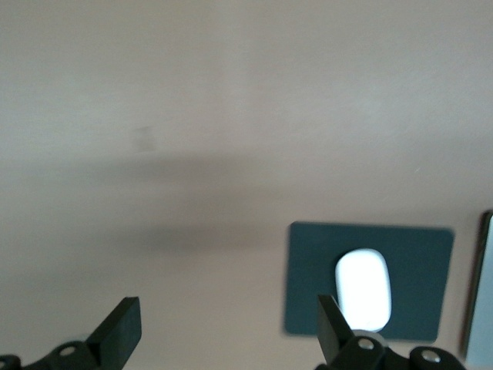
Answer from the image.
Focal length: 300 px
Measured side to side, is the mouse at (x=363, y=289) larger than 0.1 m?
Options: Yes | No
No
